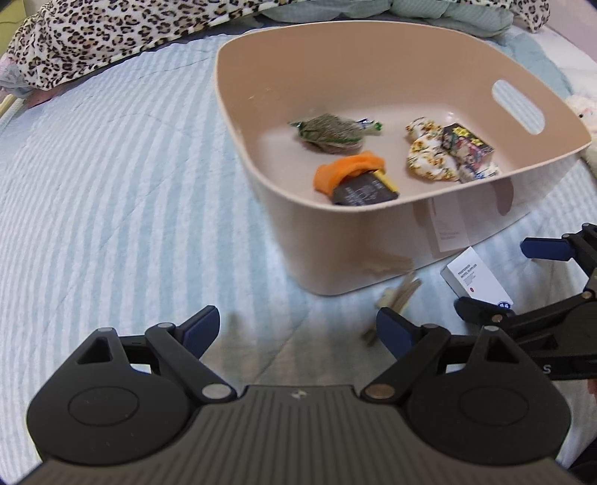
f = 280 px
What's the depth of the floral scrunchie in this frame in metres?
Roughly 0.225 m.

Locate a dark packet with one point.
363,190

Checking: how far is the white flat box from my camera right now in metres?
Roughly 0.171 m.

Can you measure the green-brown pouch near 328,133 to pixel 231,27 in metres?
Roughly 0.435 m.

